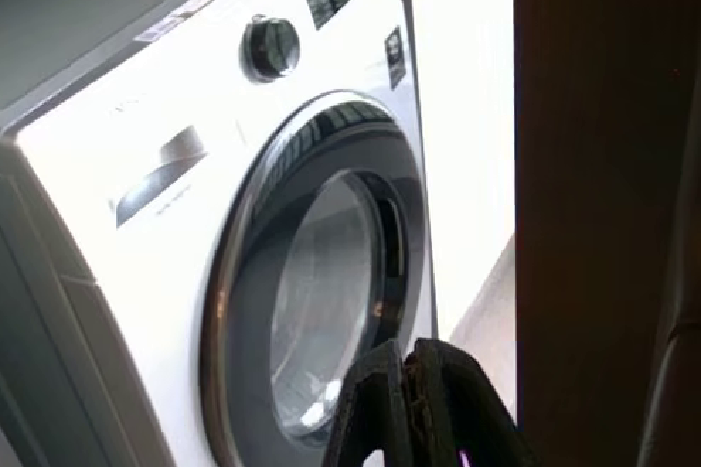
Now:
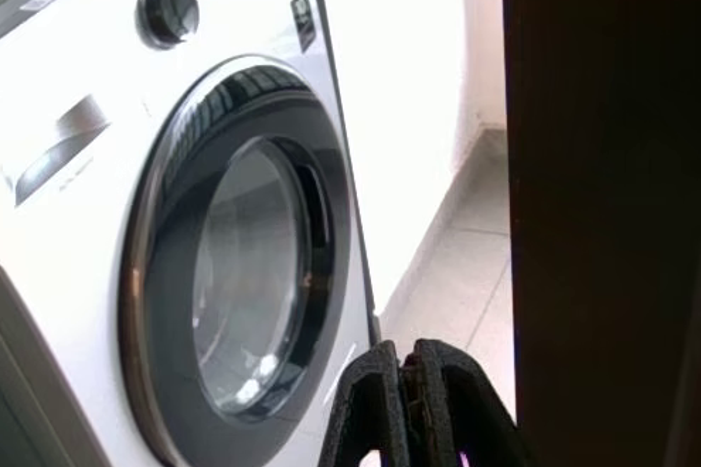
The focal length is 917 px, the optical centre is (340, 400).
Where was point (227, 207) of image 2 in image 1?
[305, 232]
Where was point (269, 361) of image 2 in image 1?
[335, 386]
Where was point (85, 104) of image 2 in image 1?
[187, 133]
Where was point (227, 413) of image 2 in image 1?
[292, 436]
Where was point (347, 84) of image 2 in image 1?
[429, 119]
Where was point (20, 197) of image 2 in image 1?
[120, 219]
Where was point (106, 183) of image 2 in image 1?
[201, 209]
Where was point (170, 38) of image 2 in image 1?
[271, 73]
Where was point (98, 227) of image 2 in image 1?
[190, 251]
